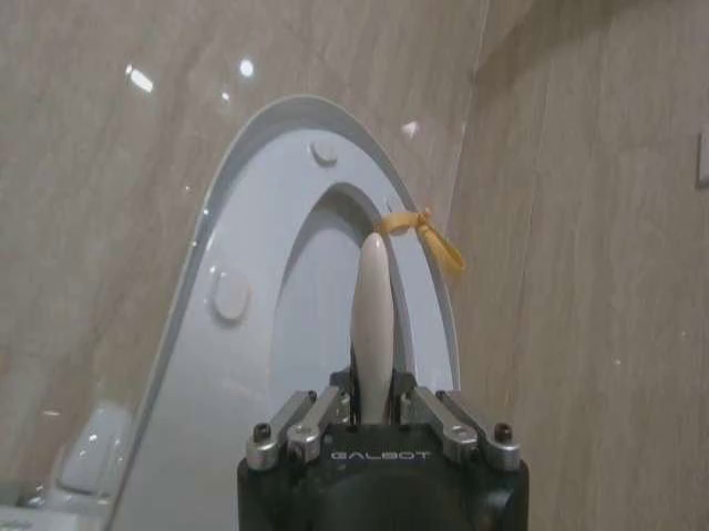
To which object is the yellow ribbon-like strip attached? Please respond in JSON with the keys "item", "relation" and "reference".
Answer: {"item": "yellow ribbon-like strip", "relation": "attached to", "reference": "raised white toilet seat"}
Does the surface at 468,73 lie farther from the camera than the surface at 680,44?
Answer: Yep
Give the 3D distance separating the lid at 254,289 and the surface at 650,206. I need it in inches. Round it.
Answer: 28 inches
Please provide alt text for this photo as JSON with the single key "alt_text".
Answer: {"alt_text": "A black robotic gripper in front of a raised white toilet seat with a yellow strip tied to it, against glossy beige walls."}
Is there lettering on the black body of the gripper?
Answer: Yes, there is lettering on the black body of the gripper.
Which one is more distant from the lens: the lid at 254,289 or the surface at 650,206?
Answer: The surface at 650,206
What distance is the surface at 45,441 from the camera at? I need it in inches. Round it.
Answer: 19 inches
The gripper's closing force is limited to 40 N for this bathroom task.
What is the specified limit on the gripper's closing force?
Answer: The gripper's closing force is limited to 40 N.
